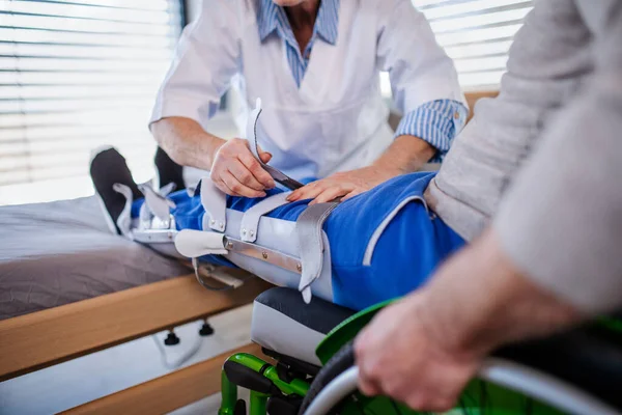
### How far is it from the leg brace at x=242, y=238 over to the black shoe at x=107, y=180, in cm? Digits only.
69.7

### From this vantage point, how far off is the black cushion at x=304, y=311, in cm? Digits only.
133.0

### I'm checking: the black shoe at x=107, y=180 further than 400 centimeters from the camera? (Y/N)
N

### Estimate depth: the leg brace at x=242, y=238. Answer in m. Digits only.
1.505

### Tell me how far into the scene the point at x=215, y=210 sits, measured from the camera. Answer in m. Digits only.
1.587

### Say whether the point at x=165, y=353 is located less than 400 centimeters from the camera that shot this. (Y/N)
Y

